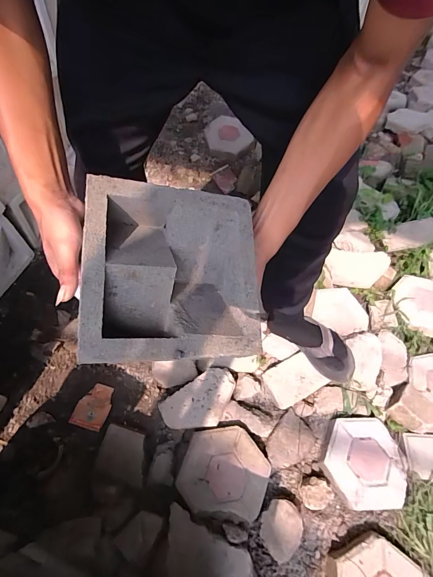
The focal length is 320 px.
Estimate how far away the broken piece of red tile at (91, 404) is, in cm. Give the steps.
Edges: (104, 385), (83, 428)
Actual size ≈ 12.7 cm
Size in the image = sqrt((104 - 83)^2 + (428 - 385)^2) = 48 px
Distance from the camera = focal length * actual size / size in the image = 320 * 12.7 / 48 = 84.7 cm
